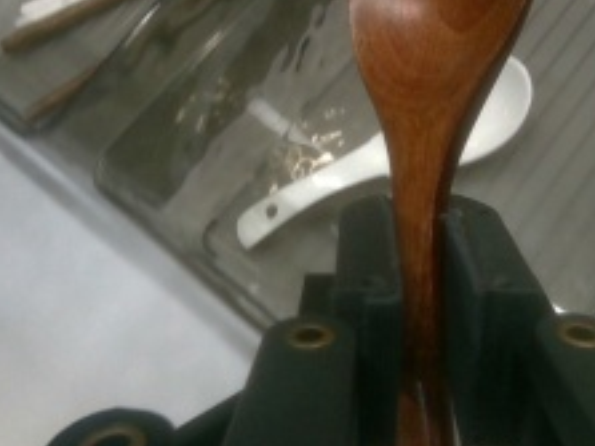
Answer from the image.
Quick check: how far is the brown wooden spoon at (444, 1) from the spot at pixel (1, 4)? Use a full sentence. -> The distance of the brown wooden spoon at (444, 1) from the spot at pixel (1, 4) is about 0.321m.
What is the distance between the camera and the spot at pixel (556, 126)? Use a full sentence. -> The spot at pixel (556, 126) lies at roughly 0.232m from the camera.
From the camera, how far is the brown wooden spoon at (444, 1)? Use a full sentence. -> Relative to the camera, the brown wooden spoon at (444, 1) sits at a depth of 0.079m.
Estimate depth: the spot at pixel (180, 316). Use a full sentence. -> The distance from the camera to the spot at pixel (180, 316) is 0.257m.
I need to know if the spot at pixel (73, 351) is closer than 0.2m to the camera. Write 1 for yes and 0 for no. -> 0
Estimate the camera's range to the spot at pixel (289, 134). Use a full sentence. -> The distance between the lens and the spot at pixel (289, 134) is 0.267m.
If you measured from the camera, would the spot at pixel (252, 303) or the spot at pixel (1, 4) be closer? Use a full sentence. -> Looking at the spot at pixel (252, 303) and the spot at pixel (1, 4), what sits nearer the lens is the spot at pixel (252, 303).
